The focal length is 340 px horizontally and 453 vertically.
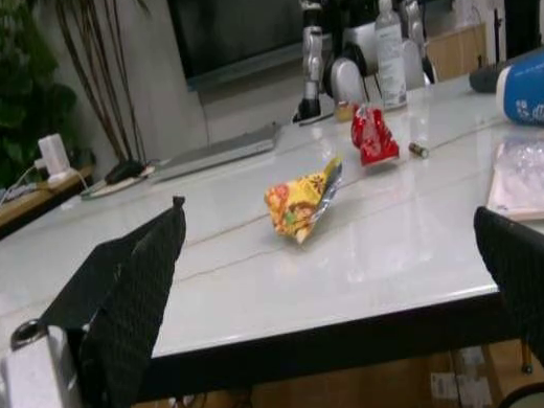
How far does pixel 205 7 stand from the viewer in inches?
94.33

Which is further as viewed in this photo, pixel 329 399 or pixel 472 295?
pixel 329 399

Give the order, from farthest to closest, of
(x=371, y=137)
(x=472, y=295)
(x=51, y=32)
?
(x=51, y=32) > (x=371, y=137) > (x=472, y=295)

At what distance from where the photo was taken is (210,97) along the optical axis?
8.789ft

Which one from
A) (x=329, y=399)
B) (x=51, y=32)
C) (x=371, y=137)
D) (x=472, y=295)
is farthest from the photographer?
(x=51, y=32)

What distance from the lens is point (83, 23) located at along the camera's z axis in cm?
230.2

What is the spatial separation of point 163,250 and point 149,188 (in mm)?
735

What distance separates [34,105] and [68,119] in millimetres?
297

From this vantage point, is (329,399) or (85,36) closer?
(329,399)

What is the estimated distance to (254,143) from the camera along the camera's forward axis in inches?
30.54

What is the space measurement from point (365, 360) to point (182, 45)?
99.05 inches

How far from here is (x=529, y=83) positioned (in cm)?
42.1

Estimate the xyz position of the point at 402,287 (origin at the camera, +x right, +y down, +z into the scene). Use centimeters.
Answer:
(9.9, 4.7, 25.0)

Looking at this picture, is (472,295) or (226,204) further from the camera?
(226,204)

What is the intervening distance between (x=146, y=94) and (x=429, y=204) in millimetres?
2741

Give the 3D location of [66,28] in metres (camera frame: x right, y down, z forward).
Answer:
(-1.335, -0.857, 2.311)

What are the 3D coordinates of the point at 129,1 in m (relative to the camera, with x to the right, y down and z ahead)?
(-1.051, -1.125, 2.597)

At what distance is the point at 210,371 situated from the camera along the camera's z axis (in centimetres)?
28.9

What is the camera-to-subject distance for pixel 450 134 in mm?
511

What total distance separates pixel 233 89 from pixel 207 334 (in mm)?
2478

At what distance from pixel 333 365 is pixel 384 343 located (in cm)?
4.6

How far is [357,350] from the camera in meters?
0.262

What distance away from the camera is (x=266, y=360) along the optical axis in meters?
0.276
